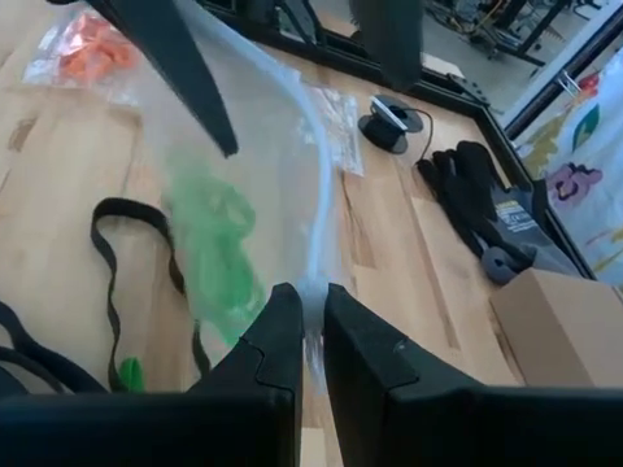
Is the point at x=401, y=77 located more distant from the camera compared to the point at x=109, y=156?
nope
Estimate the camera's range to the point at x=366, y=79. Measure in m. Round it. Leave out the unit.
0.59
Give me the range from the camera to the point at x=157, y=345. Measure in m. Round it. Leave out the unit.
0.24
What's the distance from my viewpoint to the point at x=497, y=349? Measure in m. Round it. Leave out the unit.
0.37
